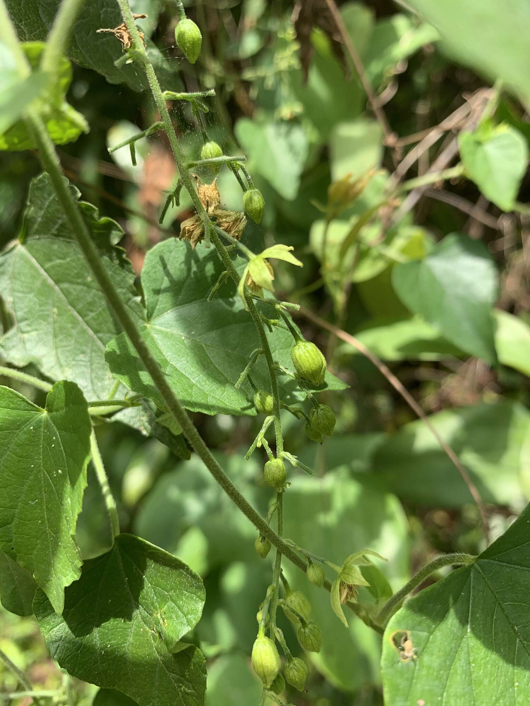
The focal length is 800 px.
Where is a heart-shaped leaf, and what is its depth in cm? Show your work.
Location: (199, 336)
Edge pixels: (142, 270), (254, 412)
Size in the image = √((254 − 142)² + (412 − 270)²) = 181 px
Physical size ≈ 4.6 cm
Depth = focal length × physical size ÷ size in the image = 800 × 4.6 ÷ 181 = 20.3 cm
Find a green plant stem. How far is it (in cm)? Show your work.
Location: (276, 564)
Edge pixels: (272, 635), (282, 492)
Size in the image = √((282 − 272)² + (635 − 492)²) = 143 px
Physical size ≈ 3.3 cm
Depth = focal length × physical size ÷ size in the image = 800 × 3.3 ÷ 143 = 18.5 cm
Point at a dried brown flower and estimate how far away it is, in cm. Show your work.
Location: (124, 33)
Edge pixels: (96, 33), (142, 32)
Size in the image = √((142 − 96)² + (33 − 32)²) = 46 px
Physical size ≈ 1.1 cm
Depth = focal length × physical size ÷ size in the image = 800 × 1.1 ÷ 46 = 19.1 cm
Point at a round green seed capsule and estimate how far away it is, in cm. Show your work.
Location: (266, 659)
Edge pixels: (262, 635), (268, 687)
Size in the image = √((268 − 262)² + (687 − 635)²) = 52 px
Physical size ≈ 1.2 cm
Depth = focal length × physical size ÷ size in the image = 800 × 1.2 ÷ 52 = 18.5 cm
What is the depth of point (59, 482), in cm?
18.7
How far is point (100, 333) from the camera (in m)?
0.226
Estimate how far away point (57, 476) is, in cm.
18.7
